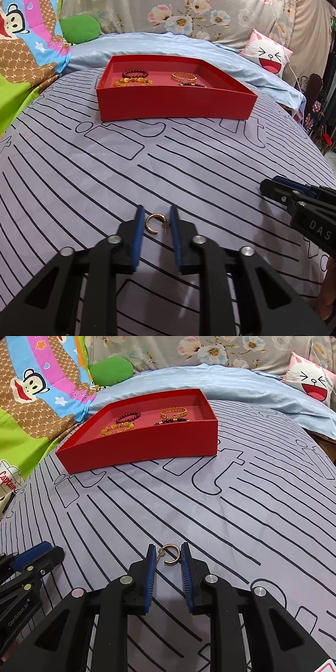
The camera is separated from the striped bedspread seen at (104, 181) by 14.1 cm.
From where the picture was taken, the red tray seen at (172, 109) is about 20.4 cm away.
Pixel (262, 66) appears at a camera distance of 85.4 cm.
